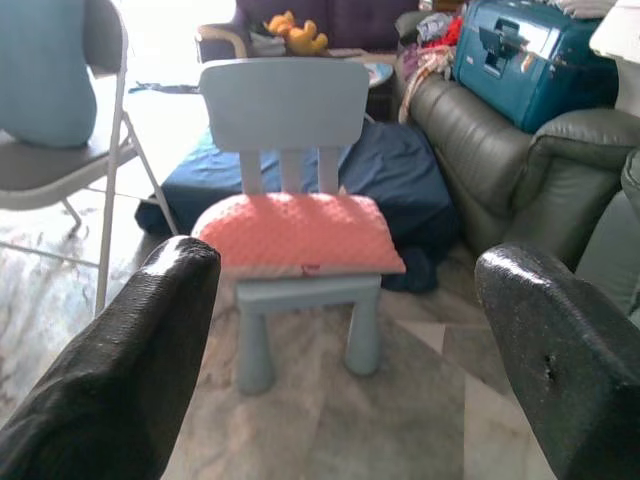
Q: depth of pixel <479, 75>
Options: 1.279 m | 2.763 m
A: 1.279 m
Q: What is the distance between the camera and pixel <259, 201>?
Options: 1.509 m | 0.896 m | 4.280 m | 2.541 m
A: 0.896 m
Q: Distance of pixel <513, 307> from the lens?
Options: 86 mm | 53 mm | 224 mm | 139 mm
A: 86 mm
